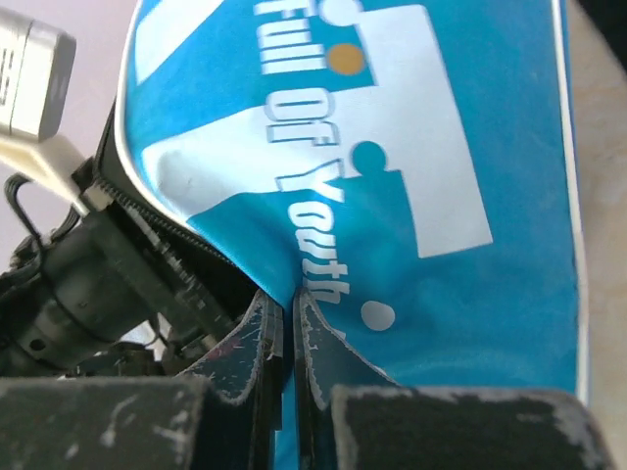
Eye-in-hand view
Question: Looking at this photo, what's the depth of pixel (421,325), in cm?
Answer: The depth is 13.5 cm.

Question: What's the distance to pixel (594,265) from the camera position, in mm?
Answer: Roughly 250 mm from the viewpoint.

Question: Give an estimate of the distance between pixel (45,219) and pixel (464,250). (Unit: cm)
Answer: It's about 63.0 cm.

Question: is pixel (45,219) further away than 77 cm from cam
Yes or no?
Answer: no

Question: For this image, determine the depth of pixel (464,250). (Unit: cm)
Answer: 13.4 cm or so.

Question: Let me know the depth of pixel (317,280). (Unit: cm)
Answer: Somewhere near 13.1 cm.

